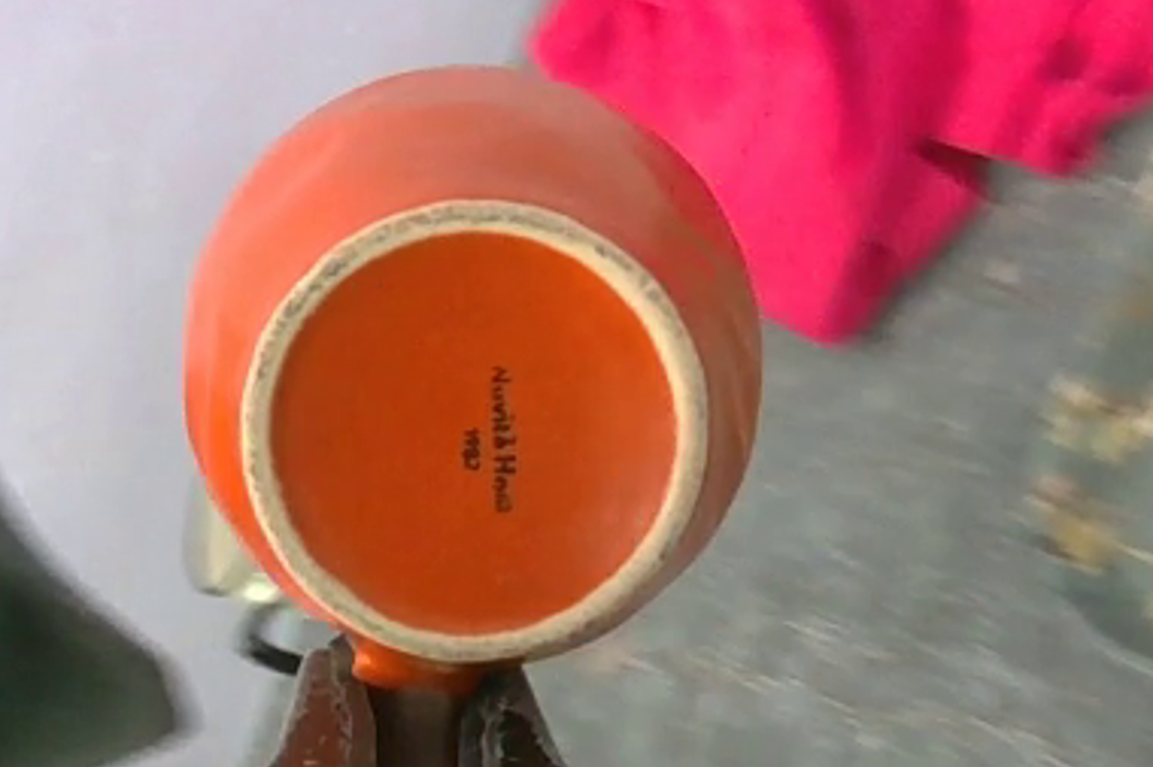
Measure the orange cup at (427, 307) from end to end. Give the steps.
Actual span ~ 5.2 cm
Endpoints: (284, 136), (661, 588)
Apparent span = sqrt((661 - 284)**2 + (588 - 136)**2) = 589 px
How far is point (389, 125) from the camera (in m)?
0.111
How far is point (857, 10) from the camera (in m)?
0.386
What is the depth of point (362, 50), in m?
0.713
